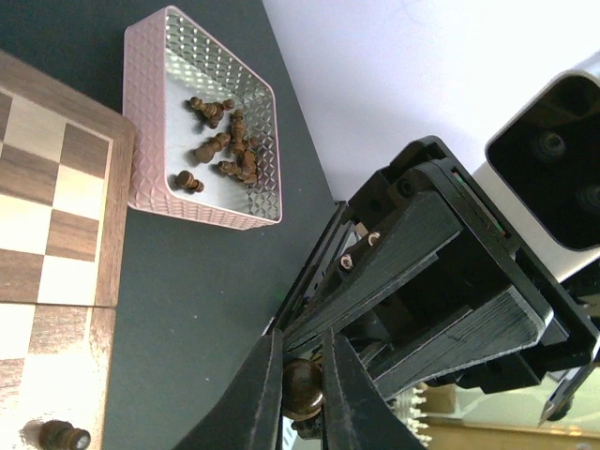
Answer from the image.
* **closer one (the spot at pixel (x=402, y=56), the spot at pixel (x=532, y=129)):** spot at pixel (x=532, y=129)
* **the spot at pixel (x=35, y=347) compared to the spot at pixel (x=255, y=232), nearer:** spot at pixel (x=35, y=347)
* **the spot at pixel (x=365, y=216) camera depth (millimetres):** 179
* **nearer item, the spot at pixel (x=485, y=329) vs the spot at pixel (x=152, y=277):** spot at pixel (x=485, y=329)
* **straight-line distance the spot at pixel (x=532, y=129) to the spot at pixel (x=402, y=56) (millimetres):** 556
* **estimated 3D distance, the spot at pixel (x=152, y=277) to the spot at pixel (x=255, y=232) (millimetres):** 166
